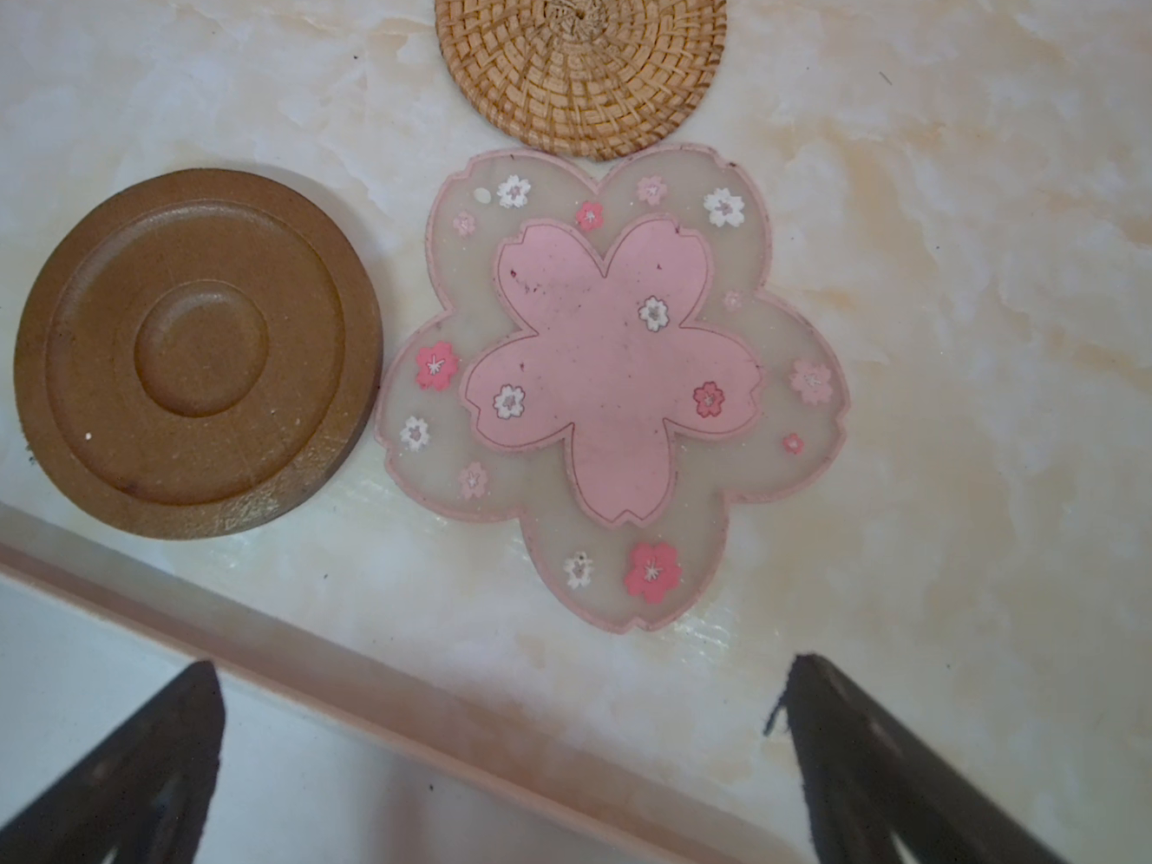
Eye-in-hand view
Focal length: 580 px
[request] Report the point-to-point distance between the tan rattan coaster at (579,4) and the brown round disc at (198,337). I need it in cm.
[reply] 17.6
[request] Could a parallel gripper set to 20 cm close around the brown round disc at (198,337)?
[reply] Yes.
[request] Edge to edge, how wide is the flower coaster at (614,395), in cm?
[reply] 14.7
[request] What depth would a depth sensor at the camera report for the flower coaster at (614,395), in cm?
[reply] 19.4
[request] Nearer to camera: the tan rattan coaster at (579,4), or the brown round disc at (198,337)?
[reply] brown round disc
